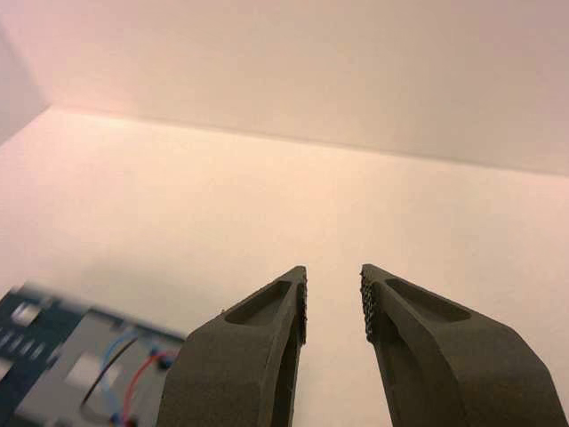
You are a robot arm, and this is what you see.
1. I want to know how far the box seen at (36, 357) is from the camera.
About 40.1cm.
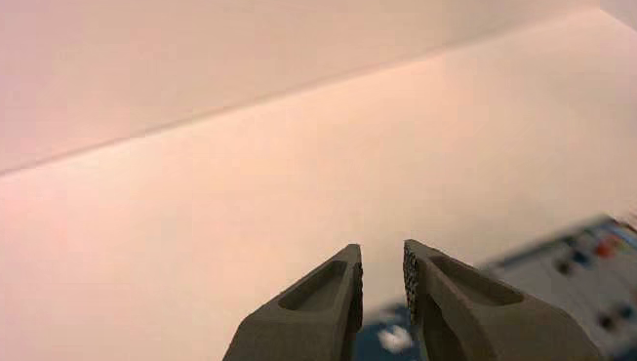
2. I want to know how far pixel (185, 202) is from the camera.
About 56.8cm.
